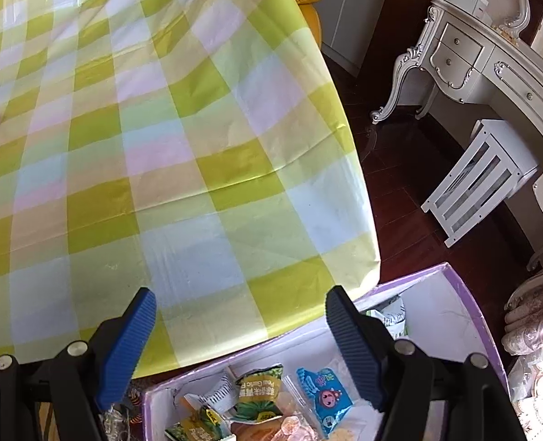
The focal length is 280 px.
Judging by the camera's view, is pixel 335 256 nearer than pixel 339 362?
Yes

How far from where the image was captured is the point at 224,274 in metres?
0.177

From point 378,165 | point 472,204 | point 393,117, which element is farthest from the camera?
point 393,117

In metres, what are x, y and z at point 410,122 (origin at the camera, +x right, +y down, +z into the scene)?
(0.890, -0.610, 1.550)

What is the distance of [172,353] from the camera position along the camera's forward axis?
144 mm

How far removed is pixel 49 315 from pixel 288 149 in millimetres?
217

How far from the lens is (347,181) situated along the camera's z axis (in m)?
0.202

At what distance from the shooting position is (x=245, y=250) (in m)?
0.189

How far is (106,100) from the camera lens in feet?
0.813

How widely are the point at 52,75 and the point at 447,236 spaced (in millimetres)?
1374

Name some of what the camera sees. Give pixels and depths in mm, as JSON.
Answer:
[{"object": "purple snack box", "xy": [468, 313], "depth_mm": 236}]

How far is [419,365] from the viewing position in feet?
0.214

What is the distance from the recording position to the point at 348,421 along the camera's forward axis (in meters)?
0.242

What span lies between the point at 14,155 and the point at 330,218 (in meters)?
0.311

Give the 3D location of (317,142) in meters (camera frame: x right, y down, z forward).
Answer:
(0.036, -0.060, 0.209)

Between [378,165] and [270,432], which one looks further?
[378,165]

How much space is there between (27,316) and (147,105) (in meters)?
0.224

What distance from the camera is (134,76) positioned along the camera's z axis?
26.8cm
